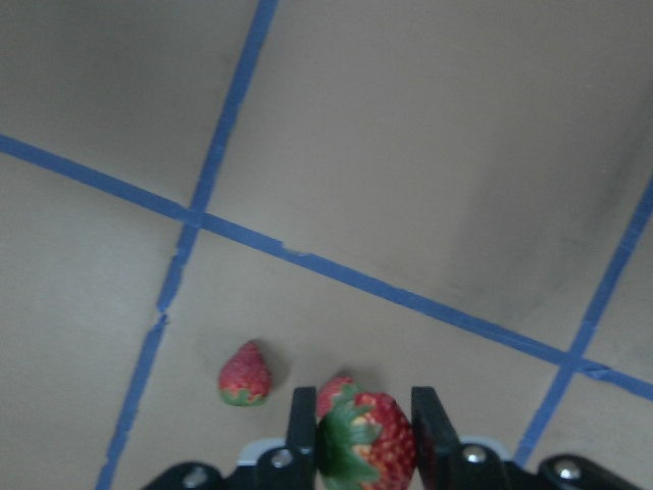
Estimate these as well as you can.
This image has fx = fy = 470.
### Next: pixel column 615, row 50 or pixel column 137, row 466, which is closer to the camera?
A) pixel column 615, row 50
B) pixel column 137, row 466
A

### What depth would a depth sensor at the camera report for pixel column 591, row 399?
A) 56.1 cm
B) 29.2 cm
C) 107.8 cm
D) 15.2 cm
B

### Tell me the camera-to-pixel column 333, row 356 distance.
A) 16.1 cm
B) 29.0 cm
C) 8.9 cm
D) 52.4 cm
B

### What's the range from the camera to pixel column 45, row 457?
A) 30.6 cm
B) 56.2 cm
A

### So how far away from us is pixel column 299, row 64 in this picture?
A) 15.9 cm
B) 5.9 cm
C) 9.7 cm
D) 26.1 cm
D

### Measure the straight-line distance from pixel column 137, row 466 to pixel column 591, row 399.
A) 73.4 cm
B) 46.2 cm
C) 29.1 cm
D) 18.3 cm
C

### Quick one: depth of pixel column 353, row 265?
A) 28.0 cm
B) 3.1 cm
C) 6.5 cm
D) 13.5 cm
A

